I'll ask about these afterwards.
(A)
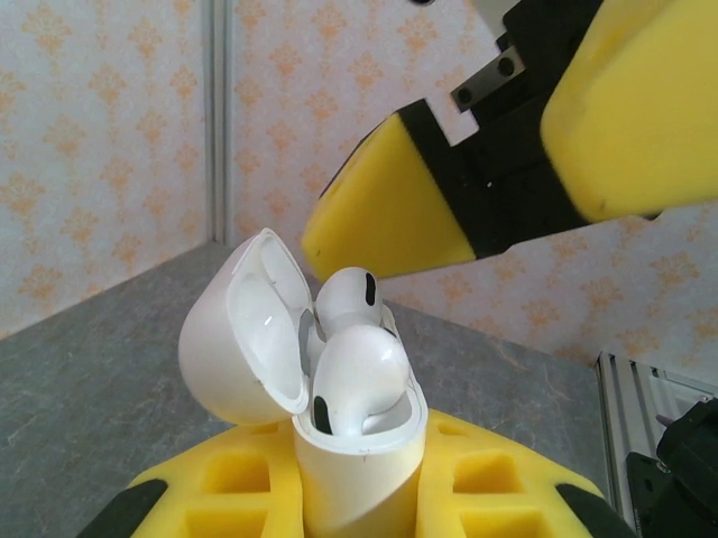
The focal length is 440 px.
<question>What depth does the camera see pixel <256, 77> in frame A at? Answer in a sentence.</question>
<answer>The camera is separated from pixel <256, 77> in frame A by 751mm.</answer>
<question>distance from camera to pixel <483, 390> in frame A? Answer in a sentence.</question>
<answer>The camera is separated from pixel <483, 390> in frame A by 571mm.</answer>
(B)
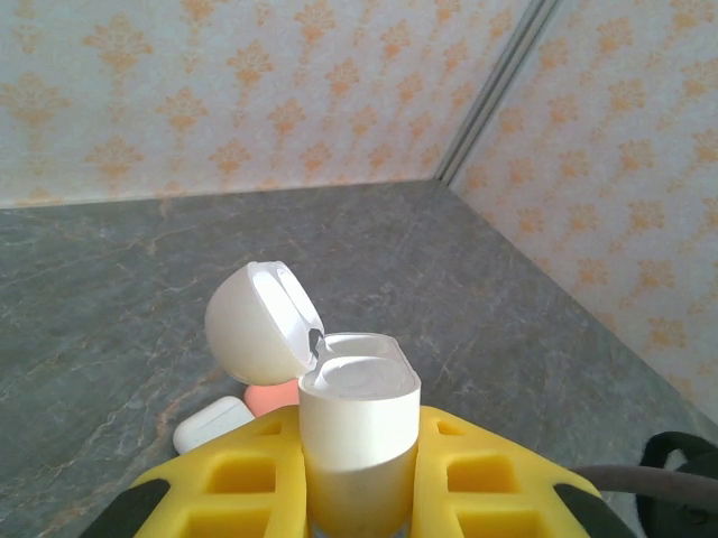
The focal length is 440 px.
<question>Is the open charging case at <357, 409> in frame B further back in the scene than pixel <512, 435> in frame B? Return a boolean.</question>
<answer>false</answer>
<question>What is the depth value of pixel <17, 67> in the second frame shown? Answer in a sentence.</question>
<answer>From the lens, pixel <17, 67> in the second frame shown is about 382mm away.</answer>
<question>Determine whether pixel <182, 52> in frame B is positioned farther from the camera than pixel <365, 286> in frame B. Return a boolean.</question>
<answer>false</answer>
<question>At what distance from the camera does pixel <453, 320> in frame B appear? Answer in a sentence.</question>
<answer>From where the picture was taken, pixel <453, 320> in frame B is about 565mm away.</answer>
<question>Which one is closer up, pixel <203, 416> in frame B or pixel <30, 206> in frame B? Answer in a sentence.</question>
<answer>Between pixel <203, 416> in frame B and pixel <30, 206> in frame B, the one more in the foreground is pixel <203, 416> in frame B.</answer>
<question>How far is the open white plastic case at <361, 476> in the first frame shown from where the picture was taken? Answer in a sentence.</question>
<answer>The open white plastic case at <361, 476> in the first frame shown sits 60mm from the camera.</answer>
